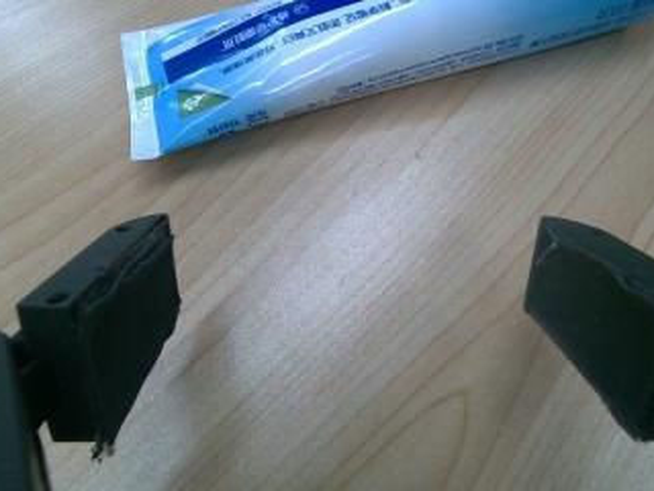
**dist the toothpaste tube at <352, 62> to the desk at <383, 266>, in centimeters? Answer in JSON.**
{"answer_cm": 6.4}

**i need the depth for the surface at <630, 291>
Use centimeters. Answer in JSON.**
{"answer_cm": 7.0}

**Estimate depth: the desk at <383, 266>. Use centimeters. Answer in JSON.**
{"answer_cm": 12.7}

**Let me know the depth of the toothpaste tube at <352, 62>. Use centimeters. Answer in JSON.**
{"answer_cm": 13.7}

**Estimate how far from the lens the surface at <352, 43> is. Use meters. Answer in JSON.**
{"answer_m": 0.134}

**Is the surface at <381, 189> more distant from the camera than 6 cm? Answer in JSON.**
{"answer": true}

